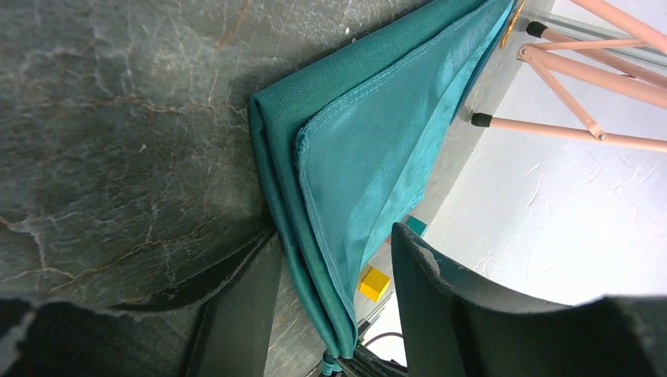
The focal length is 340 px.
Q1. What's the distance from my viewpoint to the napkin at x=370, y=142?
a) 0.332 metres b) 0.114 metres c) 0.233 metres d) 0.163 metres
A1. d

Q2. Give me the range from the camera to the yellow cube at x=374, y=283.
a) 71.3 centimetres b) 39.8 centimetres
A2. b

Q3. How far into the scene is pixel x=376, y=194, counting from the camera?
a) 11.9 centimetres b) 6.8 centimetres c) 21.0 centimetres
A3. c

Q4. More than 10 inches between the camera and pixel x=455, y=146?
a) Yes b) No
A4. a

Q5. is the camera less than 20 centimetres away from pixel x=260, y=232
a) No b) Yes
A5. b

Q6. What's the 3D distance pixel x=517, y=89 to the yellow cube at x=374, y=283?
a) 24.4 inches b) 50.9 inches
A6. a

